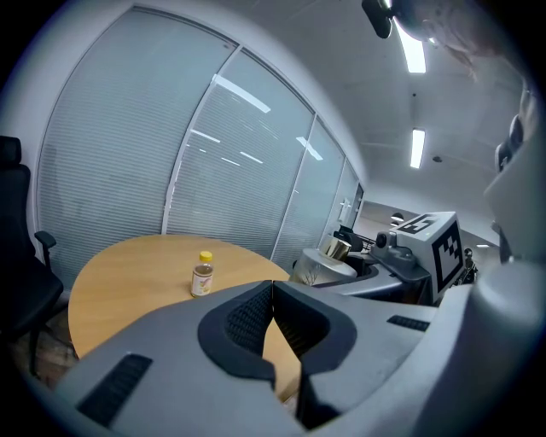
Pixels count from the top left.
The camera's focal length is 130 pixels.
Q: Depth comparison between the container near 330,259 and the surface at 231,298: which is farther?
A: The container near 330,259
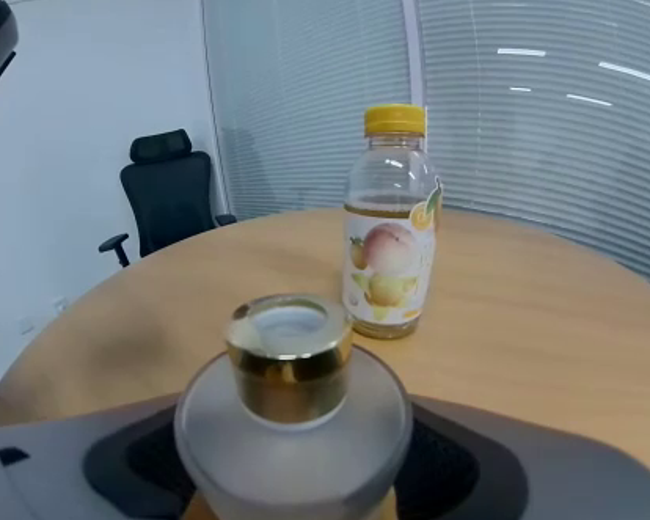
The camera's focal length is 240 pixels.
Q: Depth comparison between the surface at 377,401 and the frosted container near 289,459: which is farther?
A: The surface at 377,401
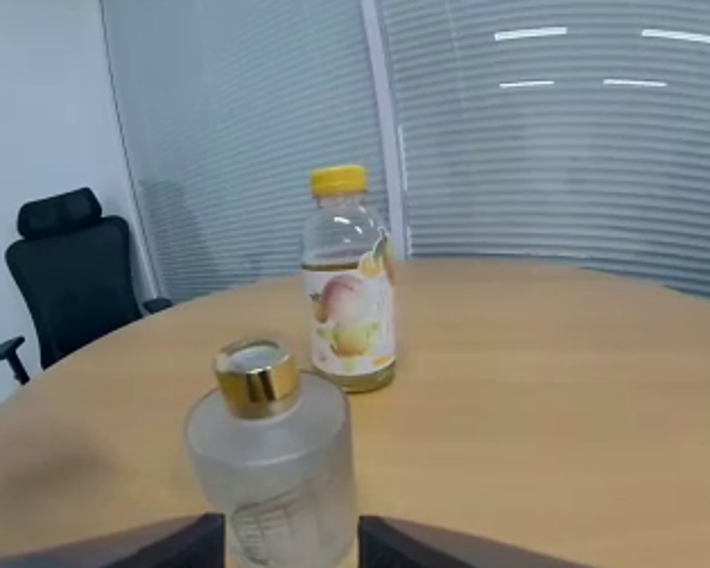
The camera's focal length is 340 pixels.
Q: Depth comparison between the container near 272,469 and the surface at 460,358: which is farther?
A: The surface at 460,358
